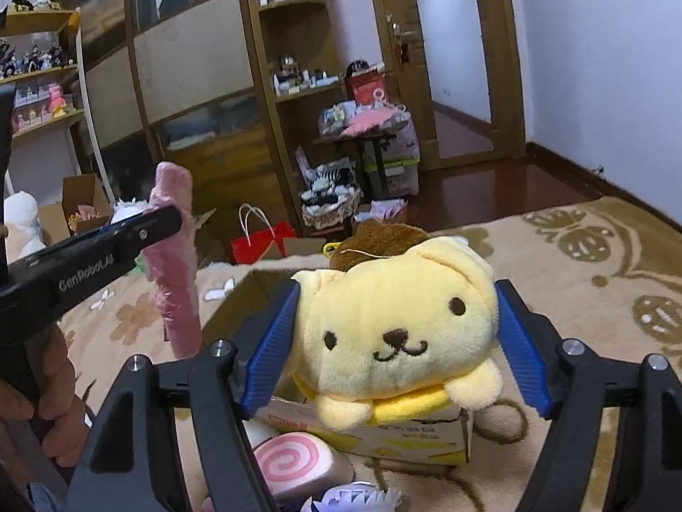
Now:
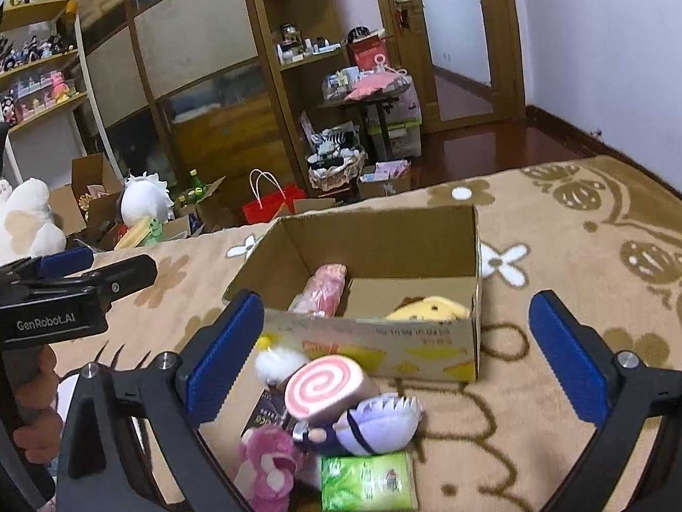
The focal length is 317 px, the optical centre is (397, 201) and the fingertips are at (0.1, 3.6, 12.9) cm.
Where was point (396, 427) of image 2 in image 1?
out of view
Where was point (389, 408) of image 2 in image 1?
[359, 502]
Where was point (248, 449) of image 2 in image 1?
out of view
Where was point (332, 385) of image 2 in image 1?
[298, 465]
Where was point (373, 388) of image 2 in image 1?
[346, 469]
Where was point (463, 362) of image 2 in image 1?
[451, 452]
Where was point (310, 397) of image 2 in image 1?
[274, 475]
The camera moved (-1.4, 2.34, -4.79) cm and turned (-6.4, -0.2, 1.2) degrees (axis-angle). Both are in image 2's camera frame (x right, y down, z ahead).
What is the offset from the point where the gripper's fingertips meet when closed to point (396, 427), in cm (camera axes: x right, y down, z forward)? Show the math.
Match in image 1: out of view, so can't triangulate
Estimated depth ~ 19.8 cm
Right of the camera ~ -0.1 cm
Down from the camera ~ 17.3 cm
Offset = (right, down, depth) - fingertips = (-0.1, 17.3, 19.8) - (0.1, 3.6, 12.9) = (-0.2, 13.7, 6.9) cm
Between the fingers? no
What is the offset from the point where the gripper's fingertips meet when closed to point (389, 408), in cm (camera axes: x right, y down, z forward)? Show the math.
Match in image 1: (359, 502)
Lens distortion: too large to triangulate
Estimated depth ~ 20.4 cm
Right of the camera ~ -0.6 cm
Down from the camera ~ 15.8 cm
Offset = (right, down, depth) - fingertips = (-0.6, 15.8, 20.4) - (0.1, 3.6, 12.9) = (-0.7, 12.2, 7.5) cm
Between the fingers? no
